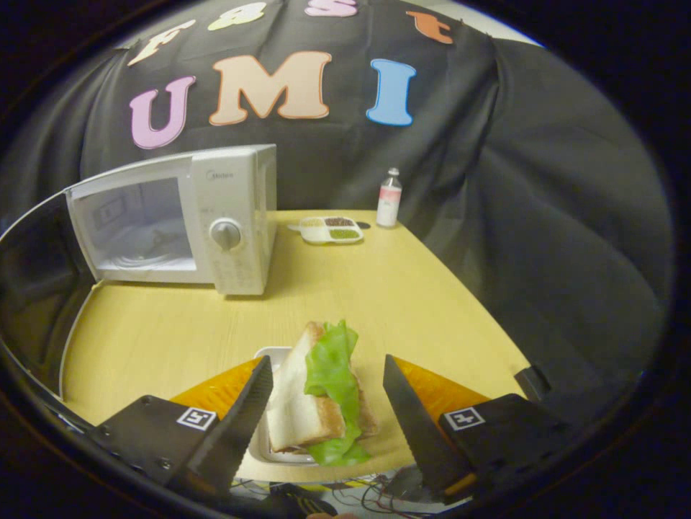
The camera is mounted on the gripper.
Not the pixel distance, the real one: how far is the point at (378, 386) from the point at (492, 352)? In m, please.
roughly 0.201 m

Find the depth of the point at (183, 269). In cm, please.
Roughly 32.6 cm from the viewpoint.

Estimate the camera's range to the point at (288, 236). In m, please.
Maybe 0.558 m.

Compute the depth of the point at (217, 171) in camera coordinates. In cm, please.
It's about 22.6 cm away.

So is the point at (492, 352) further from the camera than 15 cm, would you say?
yes

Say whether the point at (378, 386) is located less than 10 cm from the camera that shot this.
no

